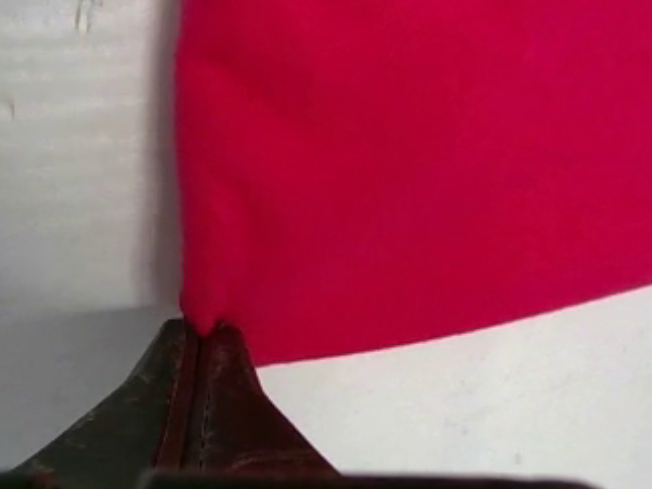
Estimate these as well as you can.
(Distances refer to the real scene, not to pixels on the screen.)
Going straight from the point at (x=469, y=205) to the point at (x=644, y=425) covers 13.7 centimeters.
Going straight from the point at (x=465, y=291) to the point at (x=134, y=37) covers 9.2 centimeters.
Going straight from the point at (x=451, y=51) to the point at (x=568, y=203) covers 5.4 centimeters.
